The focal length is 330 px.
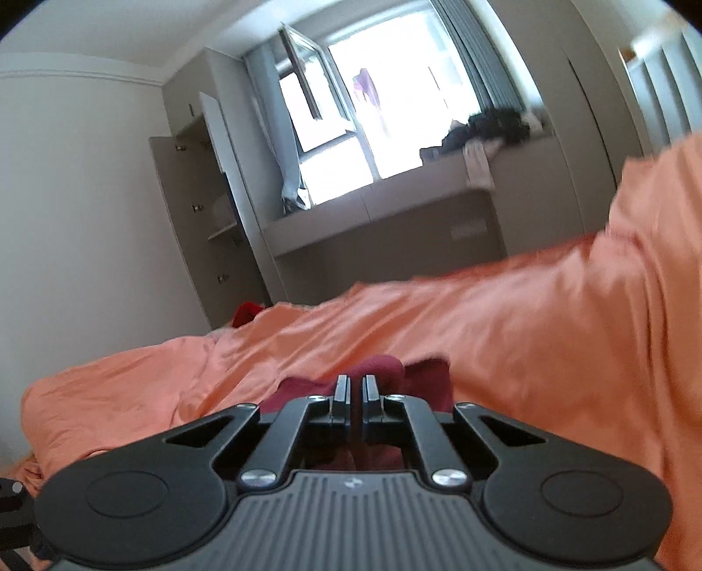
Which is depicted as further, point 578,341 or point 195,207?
point 195,207

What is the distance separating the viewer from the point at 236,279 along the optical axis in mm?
2431

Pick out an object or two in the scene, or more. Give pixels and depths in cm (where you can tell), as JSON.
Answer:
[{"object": "grey wardrobe", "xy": [193, 211], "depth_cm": 213.8}, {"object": "dark red garment", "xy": [386, 374]}, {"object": "window bench", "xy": [395, 202]}]

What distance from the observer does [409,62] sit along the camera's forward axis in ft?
6.859

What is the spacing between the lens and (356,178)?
2391 mm

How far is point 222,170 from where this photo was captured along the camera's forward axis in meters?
1.727

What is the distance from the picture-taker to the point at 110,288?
1.495m

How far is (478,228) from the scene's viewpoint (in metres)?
2.063

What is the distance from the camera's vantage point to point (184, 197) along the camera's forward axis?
2.065 meters

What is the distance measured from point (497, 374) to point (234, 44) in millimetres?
2828

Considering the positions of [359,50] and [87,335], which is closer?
[87,335]

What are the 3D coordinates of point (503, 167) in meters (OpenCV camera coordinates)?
(0.744, -0.704, 1.423)

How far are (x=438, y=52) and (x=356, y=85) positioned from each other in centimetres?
76.1

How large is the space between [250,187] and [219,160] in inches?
11.70

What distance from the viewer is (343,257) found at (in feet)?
7.948

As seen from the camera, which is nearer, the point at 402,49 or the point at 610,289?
the point at 610,289

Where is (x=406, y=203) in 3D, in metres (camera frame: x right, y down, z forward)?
(0.274, -0.557, 1.690)

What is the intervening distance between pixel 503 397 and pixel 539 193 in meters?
1.559
